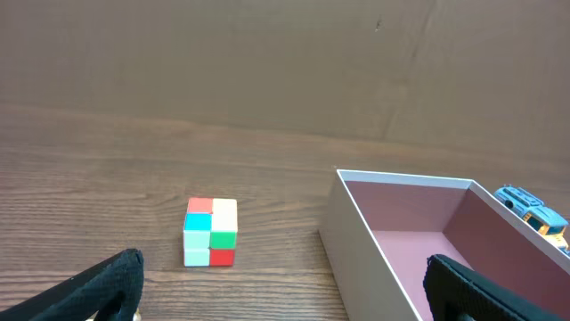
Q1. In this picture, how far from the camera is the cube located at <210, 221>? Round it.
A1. 11 in.

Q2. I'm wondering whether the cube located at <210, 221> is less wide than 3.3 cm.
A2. No.

